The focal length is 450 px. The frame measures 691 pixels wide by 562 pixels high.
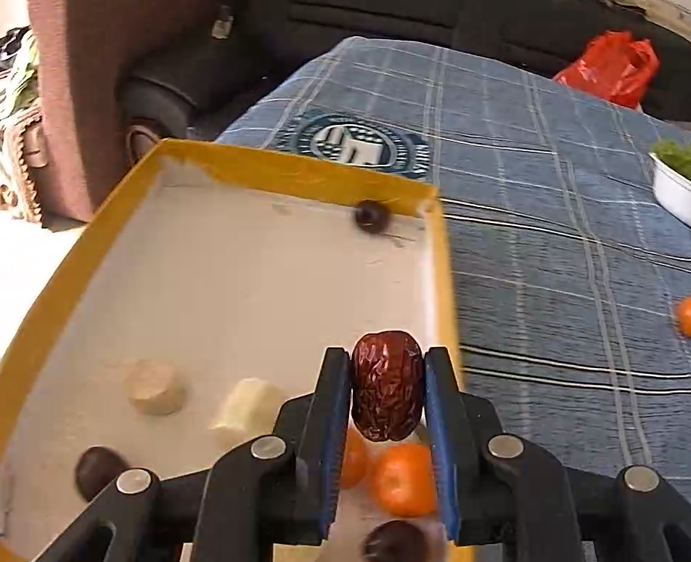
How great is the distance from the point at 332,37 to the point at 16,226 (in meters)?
1.40

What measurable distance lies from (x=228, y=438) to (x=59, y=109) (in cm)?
132.8

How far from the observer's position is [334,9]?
136.5 centimetres

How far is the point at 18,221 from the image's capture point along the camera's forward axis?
1.39 metres

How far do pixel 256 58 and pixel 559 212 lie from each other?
4.476 ft

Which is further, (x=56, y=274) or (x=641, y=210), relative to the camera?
(x=641, y=210)

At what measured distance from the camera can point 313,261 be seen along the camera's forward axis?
12.40 inches

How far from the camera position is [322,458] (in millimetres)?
77

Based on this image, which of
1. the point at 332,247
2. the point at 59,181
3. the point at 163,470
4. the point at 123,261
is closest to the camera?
the point at 163,470

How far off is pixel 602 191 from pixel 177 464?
467mm

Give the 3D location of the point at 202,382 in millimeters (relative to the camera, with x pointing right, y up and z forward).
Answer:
(-80, -57, 236)

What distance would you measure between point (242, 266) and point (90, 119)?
1195mm

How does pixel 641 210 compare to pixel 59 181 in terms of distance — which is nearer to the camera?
pixel 641 210

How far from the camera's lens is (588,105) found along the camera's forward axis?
61.5cm

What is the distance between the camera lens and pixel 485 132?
505 millimetres

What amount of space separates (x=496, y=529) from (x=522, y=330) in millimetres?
249

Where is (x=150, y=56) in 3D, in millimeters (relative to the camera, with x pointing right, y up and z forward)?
(-646, 699, 1210)

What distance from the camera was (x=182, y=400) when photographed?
0.23m

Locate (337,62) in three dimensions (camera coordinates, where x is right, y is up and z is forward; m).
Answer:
(-0.017, 0.315, 0.594)

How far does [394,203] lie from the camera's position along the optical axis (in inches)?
13.74

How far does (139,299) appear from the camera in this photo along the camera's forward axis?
26.4 cm

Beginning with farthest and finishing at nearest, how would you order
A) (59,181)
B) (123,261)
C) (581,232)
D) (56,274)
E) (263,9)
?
(263,9)
(59,181)
(581,232)
(123,261)
(56,274)

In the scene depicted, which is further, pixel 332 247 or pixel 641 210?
pixel 641 210
